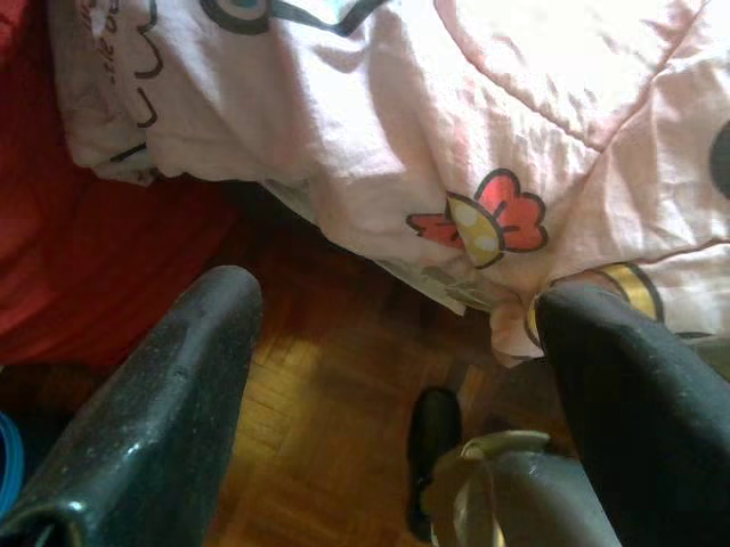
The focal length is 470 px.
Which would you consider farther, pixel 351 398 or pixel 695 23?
pixel 351 398

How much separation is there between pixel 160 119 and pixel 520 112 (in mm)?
244

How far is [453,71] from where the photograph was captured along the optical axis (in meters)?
0.255

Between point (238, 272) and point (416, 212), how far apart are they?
0.690 ft

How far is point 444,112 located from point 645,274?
0.137m

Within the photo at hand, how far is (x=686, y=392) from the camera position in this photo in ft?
0.197

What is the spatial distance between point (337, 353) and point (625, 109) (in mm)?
508

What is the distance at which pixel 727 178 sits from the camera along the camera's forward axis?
216 millimetres

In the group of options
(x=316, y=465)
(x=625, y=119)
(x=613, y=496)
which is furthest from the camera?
(x=316, y=465)

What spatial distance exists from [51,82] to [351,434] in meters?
0.532

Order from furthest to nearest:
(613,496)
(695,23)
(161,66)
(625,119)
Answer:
(161,66)
(625,119)
(695,23)
(613,496)

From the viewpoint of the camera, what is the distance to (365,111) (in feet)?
0.881

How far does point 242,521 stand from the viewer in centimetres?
65.5

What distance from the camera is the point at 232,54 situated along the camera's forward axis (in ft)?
0.892

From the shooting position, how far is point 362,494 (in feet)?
2.109

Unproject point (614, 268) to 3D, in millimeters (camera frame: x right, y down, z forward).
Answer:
(132, -3, 244)

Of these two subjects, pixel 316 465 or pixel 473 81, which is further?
pixel 316 465

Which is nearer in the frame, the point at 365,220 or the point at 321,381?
the point at 365,220

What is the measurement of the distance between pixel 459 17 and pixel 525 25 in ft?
0.121

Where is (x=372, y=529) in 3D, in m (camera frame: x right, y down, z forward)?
(0.008, 0.354, 0.636)

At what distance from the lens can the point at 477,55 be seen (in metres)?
0.255

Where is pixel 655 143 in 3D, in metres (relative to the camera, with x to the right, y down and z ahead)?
(0.138, -0.063, 0.218)

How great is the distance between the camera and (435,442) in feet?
1.973
